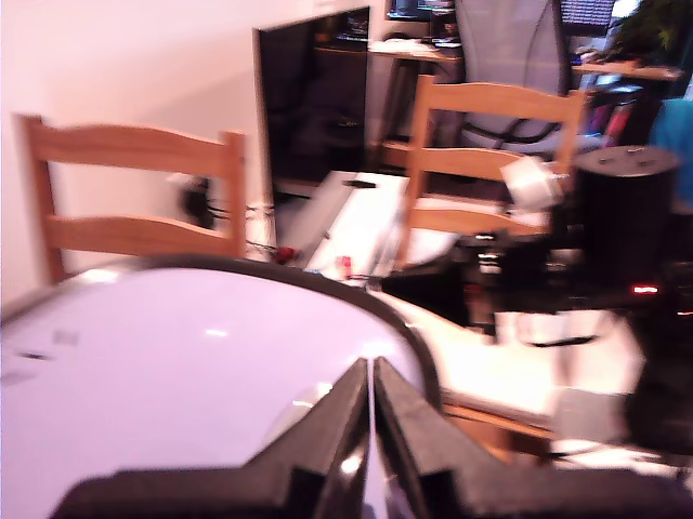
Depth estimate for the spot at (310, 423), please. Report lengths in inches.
about 3.7 inches
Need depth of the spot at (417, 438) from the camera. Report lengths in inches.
about 3.5 inches
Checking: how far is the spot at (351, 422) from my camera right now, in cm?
about 9.6 centimeters
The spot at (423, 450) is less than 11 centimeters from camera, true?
yes
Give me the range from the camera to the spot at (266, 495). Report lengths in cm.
about 5.5 centimeters
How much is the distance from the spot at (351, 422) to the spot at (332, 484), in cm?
about 1.7 centimeters
